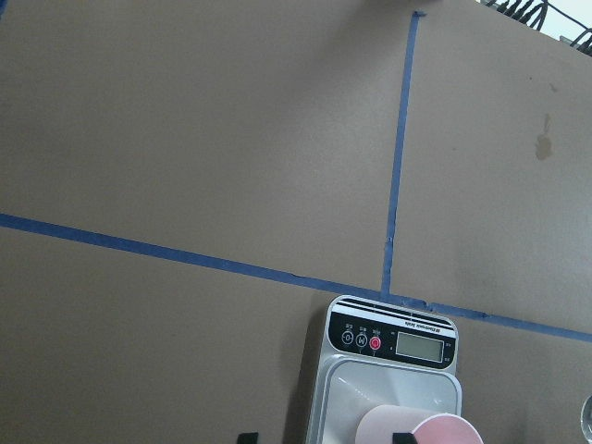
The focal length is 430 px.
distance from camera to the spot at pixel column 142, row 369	351 mm
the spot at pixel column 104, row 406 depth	337 mm
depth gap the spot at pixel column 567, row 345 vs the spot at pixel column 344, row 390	137 mm
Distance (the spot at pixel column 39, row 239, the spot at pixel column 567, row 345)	574 mm
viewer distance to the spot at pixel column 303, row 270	414 mm
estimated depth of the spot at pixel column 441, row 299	464 mm
